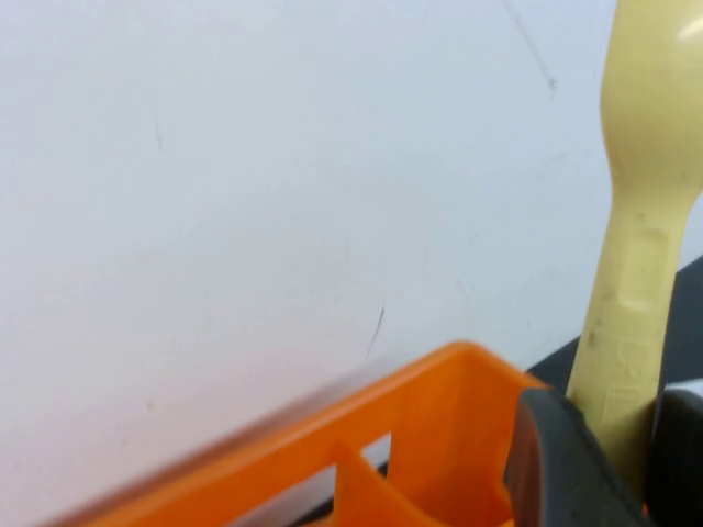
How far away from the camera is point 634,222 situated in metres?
0.117

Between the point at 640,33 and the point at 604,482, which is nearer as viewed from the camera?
the point at 604,482

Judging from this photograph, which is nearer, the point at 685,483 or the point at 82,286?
the point at 685,483

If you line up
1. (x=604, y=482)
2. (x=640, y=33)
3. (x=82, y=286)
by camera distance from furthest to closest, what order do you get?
(x=82, y=286), (x=640, y=33), (x=604, y=482)

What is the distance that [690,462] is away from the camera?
100 mm

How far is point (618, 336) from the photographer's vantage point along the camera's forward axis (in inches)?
4.60

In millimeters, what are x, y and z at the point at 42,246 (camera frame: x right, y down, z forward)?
(-93, -8, 204)

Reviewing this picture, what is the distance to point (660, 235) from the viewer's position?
0.117 m

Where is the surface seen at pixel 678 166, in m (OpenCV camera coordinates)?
(0.056, -0.018, 0.114)

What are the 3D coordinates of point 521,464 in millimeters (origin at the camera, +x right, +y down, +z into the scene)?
(28, 31, 107)

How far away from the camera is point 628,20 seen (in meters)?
0.113

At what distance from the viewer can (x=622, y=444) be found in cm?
11.4

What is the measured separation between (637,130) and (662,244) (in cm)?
2.0

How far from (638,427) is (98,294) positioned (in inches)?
6.77

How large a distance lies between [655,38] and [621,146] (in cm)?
1.8

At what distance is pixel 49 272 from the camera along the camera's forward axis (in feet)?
0.688

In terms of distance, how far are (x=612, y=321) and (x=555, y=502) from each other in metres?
0.049

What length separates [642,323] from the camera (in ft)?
0.381

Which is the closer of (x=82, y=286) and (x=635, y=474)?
(x=635, y=474)

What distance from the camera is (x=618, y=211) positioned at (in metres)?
0.118

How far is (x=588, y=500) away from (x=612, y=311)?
0.156ft

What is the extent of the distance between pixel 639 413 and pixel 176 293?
6.59 inches

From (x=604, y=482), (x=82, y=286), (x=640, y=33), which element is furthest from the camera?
(x=82, y=286)
